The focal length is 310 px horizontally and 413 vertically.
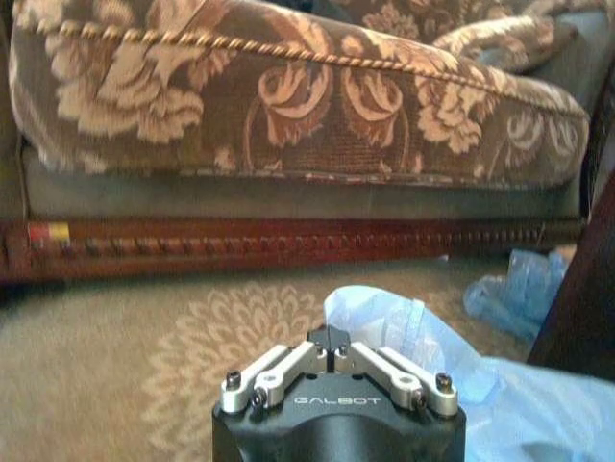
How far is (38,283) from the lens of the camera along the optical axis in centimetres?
64.9

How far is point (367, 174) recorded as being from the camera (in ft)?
2.04

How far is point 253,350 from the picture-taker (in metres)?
0.63

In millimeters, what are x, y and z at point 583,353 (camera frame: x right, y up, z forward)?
(450, -148, 515)

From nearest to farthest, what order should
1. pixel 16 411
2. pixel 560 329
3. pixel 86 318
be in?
1. pixel 16 411
2. pixel 560 329
3. pixel 86 318

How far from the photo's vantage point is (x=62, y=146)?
442 millimetres

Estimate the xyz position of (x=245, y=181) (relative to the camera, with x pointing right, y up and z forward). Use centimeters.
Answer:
(-13.0, 7.8, 61.2)

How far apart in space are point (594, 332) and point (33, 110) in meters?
0.87

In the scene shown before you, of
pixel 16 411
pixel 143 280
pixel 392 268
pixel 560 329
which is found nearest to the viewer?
pixel 16 411

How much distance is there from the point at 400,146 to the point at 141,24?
0.47 metres

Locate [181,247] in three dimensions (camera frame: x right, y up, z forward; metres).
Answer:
(-0.257, -0.019, 0.613)

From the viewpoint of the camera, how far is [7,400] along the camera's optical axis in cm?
47.4

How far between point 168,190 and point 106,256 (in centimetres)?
14.8

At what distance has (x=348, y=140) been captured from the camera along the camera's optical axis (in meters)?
0.59

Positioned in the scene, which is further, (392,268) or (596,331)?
(392,268)

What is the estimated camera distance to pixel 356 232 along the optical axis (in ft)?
2.49

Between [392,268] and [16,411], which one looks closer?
[16,411]

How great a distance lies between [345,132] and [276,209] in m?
0.19

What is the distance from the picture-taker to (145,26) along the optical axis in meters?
0.45

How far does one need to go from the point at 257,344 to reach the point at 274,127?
0.33 meters

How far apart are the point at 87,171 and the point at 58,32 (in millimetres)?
141

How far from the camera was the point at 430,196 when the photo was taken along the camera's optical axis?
2.691 ft

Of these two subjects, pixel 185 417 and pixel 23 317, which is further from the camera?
pixel 23 317
